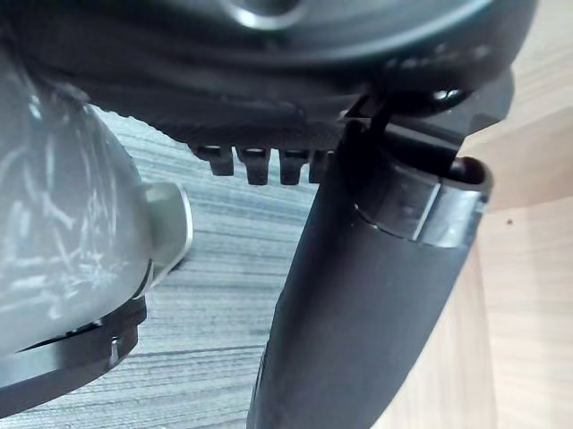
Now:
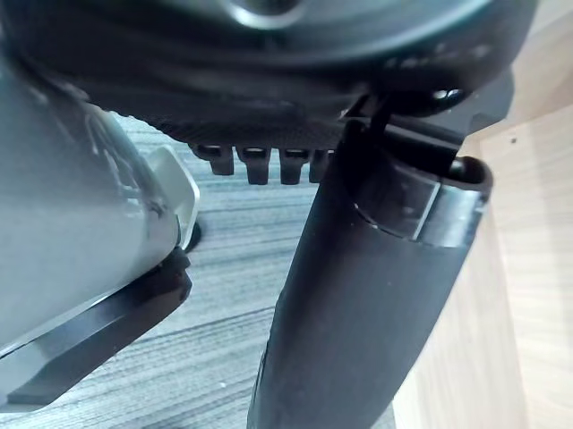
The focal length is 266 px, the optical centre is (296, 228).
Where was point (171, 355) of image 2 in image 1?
[113, 380]
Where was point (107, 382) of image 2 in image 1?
hidden
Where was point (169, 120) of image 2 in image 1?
on the gripper
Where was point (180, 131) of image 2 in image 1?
on the gripper
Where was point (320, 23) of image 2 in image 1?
on the gripper
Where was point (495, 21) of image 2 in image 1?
on the gripper
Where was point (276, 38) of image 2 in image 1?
on the gripper
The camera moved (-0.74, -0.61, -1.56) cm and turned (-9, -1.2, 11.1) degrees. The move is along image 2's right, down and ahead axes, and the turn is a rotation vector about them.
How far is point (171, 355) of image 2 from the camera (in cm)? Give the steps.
Same point in image 1: (113, 380)
Lens distortion: small
Corrected for the turn = (113, 380) rotated by (9, 1.2, -11.1) degrees = (161, 355)
Shift in x = 161 - 171 = -10 px
Pixels from centre = 161 - 296 = -135 px
Depth = (focal length × move right - pixels from centre × move ahead) / shift = (266 × (-0.74) - (-135) × (-1.56)) / (-10) = (-196.84 - 210.6) / (-10) = -407.44 / (-10) = 40.7 cm
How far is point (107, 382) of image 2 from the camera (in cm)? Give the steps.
Same point in image 1: hidden, so can't triangulate
Depth ≈ 37.6 cm
